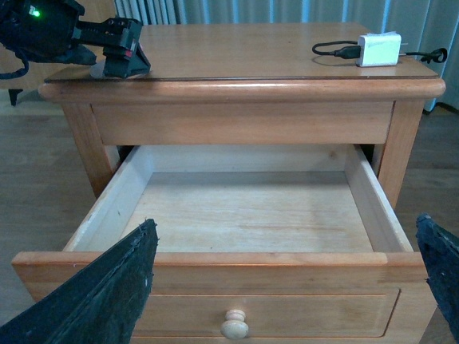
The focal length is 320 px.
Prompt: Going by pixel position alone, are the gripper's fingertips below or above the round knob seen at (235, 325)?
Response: above

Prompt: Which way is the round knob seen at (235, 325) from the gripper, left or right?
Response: left

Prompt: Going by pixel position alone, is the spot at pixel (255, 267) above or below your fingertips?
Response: below

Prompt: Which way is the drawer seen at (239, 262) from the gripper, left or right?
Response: left

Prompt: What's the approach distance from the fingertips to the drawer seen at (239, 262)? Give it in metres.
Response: 0.107 m

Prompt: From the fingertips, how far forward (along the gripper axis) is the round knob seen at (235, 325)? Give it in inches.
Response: 3.6 in

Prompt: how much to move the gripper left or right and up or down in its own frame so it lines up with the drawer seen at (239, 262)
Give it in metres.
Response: 0.022 m left, 0.138 m down

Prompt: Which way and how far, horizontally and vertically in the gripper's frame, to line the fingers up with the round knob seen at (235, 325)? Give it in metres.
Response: 0.027 m left, 0.200 m down

